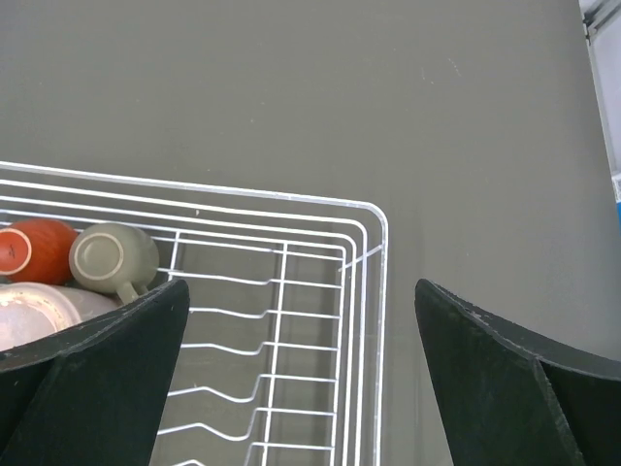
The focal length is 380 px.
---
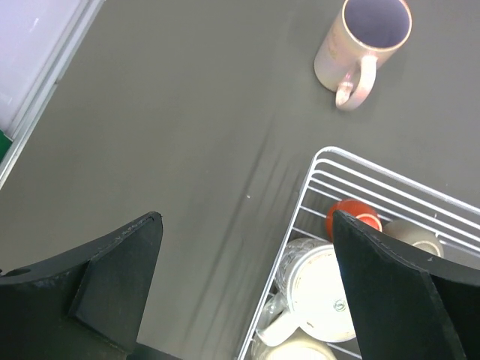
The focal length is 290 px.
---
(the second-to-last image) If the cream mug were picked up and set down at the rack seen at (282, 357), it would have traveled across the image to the right.
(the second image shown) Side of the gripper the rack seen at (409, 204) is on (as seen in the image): right
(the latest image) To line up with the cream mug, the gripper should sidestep right.
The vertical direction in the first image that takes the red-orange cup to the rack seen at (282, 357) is down.
